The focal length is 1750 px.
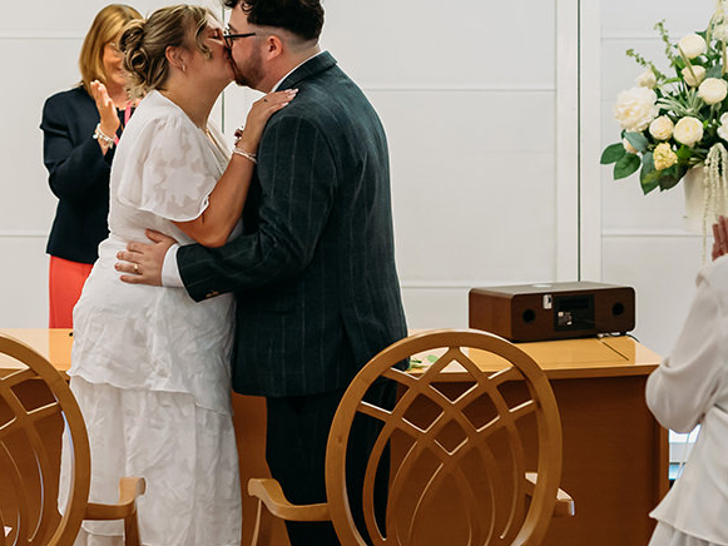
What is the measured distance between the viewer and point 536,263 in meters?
6.89

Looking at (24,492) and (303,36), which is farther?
(303,36)

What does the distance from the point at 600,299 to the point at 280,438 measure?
1.40 m

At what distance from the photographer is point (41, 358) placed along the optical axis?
3.06 metres

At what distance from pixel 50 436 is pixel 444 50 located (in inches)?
121

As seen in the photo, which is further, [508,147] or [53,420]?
[508,147]

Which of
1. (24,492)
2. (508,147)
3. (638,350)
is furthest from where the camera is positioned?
(508,147)

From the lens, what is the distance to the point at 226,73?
3.80 meters

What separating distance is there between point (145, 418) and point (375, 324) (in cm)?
53

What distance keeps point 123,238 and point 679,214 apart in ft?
11.6

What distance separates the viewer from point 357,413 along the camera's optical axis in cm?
367

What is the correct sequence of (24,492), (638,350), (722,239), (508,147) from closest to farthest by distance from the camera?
(722,239)
(24,492)
(638,350)
(508,147)

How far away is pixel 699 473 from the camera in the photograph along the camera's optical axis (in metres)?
2.47

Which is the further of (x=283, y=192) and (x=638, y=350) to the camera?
(x=638, y=350)

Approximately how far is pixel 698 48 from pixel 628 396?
1116mm

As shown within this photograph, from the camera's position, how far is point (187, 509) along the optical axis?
371cm

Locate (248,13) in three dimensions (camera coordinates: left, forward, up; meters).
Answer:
(0.25, 3.74, 0.56)

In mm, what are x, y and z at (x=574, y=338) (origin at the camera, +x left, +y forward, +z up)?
(-571, 4818, -181)

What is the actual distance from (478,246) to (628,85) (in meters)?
0.85

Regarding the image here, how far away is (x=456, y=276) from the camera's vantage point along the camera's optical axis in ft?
22.5

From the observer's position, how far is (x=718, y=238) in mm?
2568

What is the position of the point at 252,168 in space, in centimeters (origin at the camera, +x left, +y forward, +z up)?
(24, 371, 22)

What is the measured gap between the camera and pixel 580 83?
686cm
